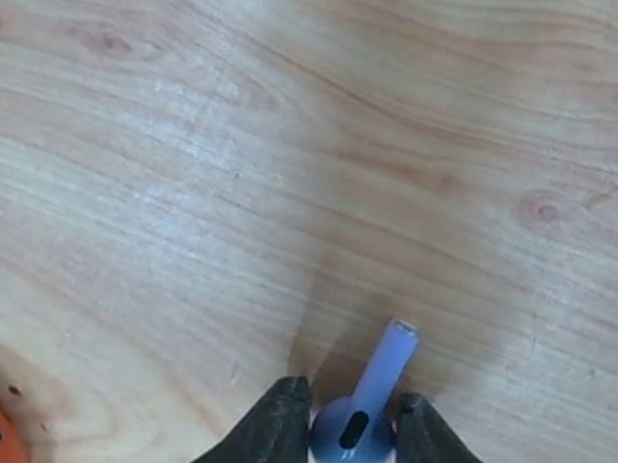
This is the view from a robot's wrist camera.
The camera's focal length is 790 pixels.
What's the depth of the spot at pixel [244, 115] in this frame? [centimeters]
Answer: Around 13.1 centimeters.
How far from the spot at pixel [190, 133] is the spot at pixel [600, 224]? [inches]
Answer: Just about 2.8 inches.
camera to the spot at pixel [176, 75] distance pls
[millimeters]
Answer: Around 129 millimeters.
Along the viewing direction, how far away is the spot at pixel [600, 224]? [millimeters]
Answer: It's roughly 131 millimeters from the lens.
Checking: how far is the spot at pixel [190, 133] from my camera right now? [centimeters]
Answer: Somewhere near 13.3 centimeters.
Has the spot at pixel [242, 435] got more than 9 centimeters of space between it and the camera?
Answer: Yes.
